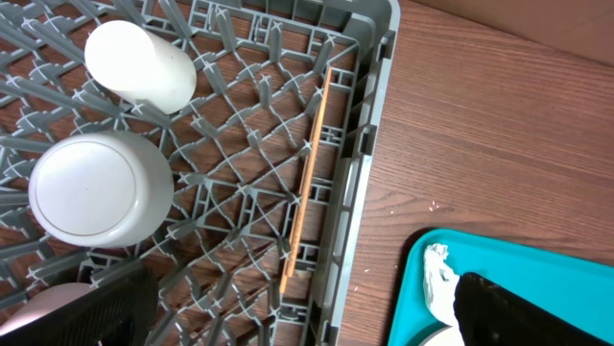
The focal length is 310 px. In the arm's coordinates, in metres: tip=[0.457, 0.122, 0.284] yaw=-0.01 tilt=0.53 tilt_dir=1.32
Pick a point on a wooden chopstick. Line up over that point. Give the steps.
Wooden chopstick: pixel (317, 130)
Where the gripper would land: (274, 216)
Error right in the image ≈ 0.042 m
Error up in the image ≈ 0.094 m
Image right, in the arm's axes = (cos(yaw), sin(yaw)) = (cos(-0.01), sin(-0.01)) = (1.000, -0.010)
Image up, in the arm's axes = (-sin(yaw), cos(yaw)) = (0.010, 1.000)
Move = error right × image right + error up × image up = 0.042 × (1.000, -0.010) + 0.094 × (0.010, 1.000) = (0.043, 0.094) m
New position = tip + move = (0.457, 0.122) + (0.043, 0.094) = (0.500, 0.216) m
Length of the move = √(0.043² + 0.094²) = 0.103 m
Already lined up (within 0.02 m)? 0.103 ≥ 0.02, so no
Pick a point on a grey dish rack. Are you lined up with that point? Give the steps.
Grey dish rack: pixel (329, 23)
Where the gripper would land: (274, 216)
Error right in the image ≈ 0.062 m
Error up in the image ≈ 0.229 m
Image right, in the arm's axes = (cos(yaw), sin(yaw)) = (cos(-0.01), sin(-0.01)) = (1.000, -0.010)
Image up, in the arm's axes = (-sin(yaw), cos(yaw)) = (0.010, 1.000)
Move = error right × image right + error up × image up = 0.062 × (1.000, -0.010) + 0.229 × (0.010, 1.000) = (0.064, 0.228) m
New position = tip + move = (0.457, 0.122) + (0.064, 0.228) = (0.521, 0.350) m
Length of the move = √(0.064² + 0.228²) = 0.237 m
Lined up (within 0.02 m)? 0.237 ≥ 0.02, so no
